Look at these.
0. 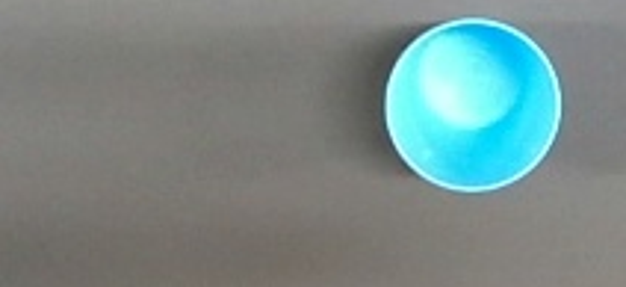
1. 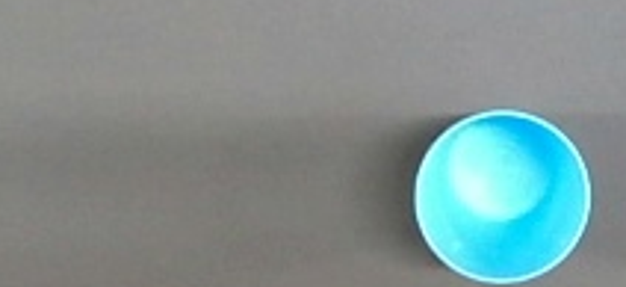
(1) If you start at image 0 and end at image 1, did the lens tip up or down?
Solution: Up.
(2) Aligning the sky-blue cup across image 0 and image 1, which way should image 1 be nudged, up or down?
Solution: Up.
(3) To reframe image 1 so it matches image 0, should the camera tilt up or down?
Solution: Down.
